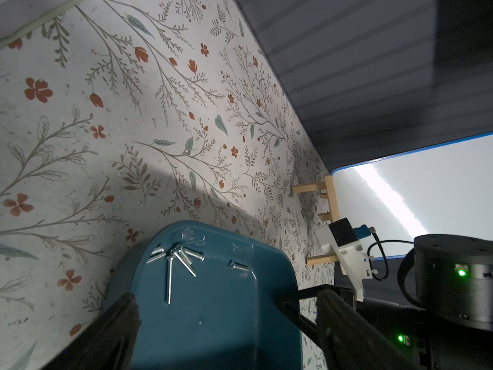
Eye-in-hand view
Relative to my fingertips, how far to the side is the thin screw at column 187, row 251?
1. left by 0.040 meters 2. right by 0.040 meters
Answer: 1.
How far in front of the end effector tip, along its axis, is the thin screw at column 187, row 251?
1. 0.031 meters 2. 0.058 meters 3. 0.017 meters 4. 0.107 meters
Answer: 4.
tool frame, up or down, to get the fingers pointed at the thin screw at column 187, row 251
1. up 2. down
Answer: 2.
